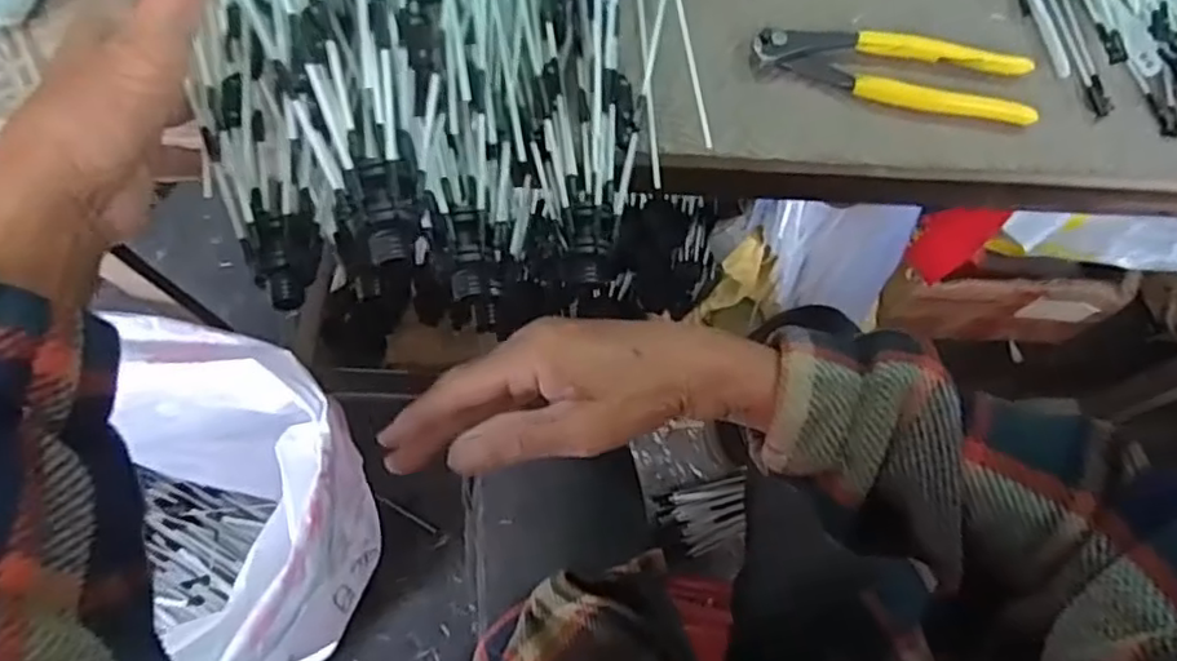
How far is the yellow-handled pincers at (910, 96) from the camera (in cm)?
44.0
